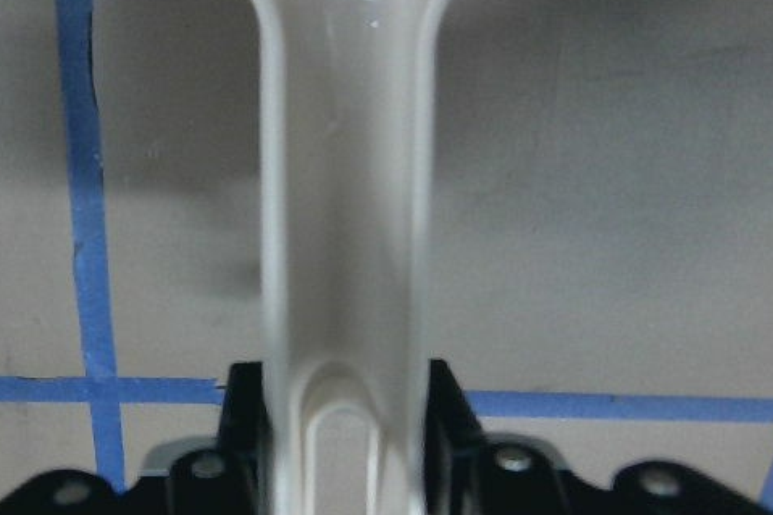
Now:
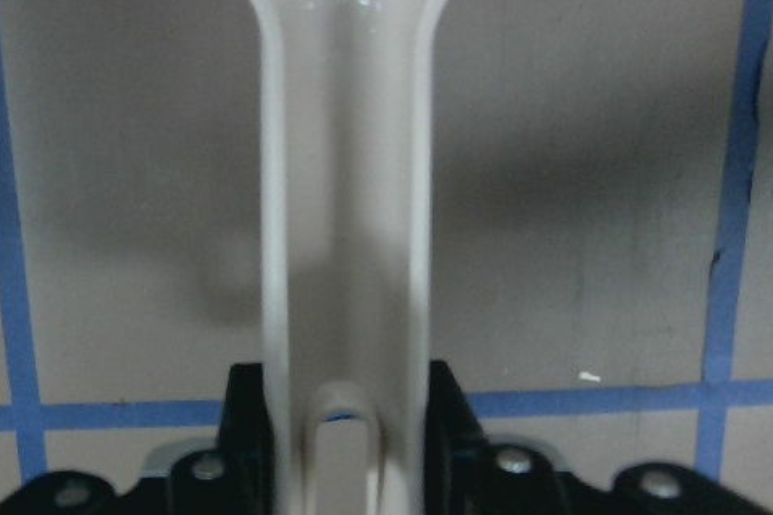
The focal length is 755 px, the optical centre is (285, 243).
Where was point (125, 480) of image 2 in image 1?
out of view
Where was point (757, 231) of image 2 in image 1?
[118, 225]
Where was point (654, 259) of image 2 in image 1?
[6, 247]
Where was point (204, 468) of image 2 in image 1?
on the gripper
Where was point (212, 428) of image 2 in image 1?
out of view
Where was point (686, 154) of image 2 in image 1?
[20, 136]
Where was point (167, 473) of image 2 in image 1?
on the gripper
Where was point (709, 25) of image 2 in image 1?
out of view
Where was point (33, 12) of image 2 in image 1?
out of view
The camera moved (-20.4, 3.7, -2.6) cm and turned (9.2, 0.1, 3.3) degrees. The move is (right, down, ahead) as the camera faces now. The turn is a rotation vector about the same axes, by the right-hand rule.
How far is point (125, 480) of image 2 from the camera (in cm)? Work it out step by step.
In image 1: out of view, so can't triangulate
Depth by eye ≈ 26.0 cm
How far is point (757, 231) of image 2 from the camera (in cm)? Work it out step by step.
In image 1: (118, 225)
Lens distortion: small
With the camera's turn undone = (118, 225) rotated by (-9.2, -0.1, -3.3) degrees = (118, 357)
Disparity in x = 118 − 757 = -639 px
Pixels from centre = 118 − 285 = -167 px
Depth = (focal length × move right − pixels from centre × move ahead) / disparity = (755 × (-20.4) − (-167) × (-2.6)) / (-639) = (-15402 − 434.2) / (-639) = -15836.2 / (-639) = 24.8 cm
